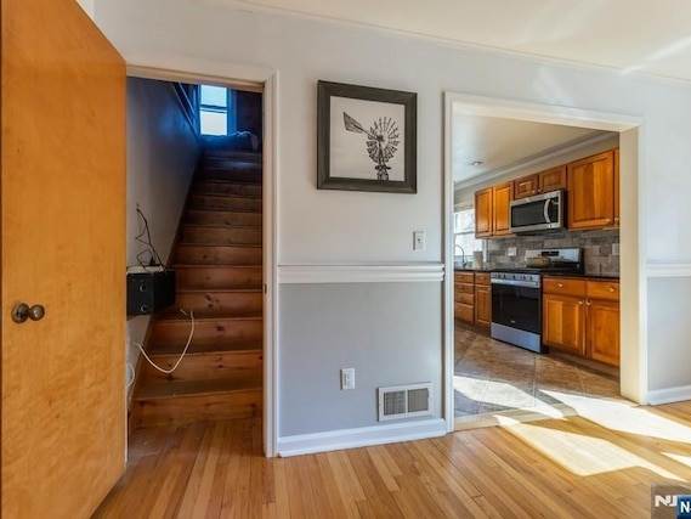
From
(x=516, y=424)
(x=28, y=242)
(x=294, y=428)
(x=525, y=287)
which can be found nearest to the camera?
(x=28, y=242)

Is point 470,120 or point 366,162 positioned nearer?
point 366,162

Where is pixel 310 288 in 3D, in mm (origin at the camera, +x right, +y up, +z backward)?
(-188, -154, -1910)

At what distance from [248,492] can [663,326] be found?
115 inches

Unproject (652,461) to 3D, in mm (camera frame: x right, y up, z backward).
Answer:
(1539, -1011, -1837)

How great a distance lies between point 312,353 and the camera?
6.28 feet

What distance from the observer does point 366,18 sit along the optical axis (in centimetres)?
190

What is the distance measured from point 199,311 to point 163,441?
94 cm

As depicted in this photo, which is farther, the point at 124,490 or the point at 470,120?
the point at 470,120

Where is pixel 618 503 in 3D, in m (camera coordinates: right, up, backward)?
(1.14, -1.02, -1.52)

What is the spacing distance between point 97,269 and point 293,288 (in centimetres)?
86

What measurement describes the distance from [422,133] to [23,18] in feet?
5.65

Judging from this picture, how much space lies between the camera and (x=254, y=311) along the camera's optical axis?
9.02 feet

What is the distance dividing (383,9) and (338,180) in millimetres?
874

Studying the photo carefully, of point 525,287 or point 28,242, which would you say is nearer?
point 28,242

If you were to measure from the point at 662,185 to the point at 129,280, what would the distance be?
3512 millimetres

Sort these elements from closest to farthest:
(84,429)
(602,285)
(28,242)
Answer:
(28,242) < (84,429) < (602,285)

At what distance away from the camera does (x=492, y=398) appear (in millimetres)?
2632

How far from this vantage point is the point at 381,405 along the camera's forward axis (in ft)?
6.56

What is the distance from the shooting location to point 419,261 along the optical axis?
2.08 meters

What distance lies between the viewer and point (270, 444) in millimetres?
1842

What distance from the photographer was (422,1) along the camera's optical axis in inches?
69.4

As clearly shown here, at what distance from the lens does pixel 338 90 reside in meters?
1.91
